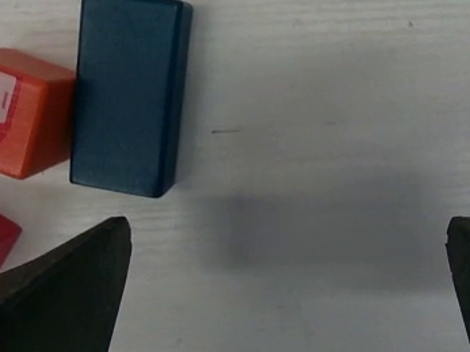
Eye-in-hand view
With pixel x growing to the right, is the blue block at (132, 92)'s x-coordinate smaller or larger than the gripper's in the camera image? smaller
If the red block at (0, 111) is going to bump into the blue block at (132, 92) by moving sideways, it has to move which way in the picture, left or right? right
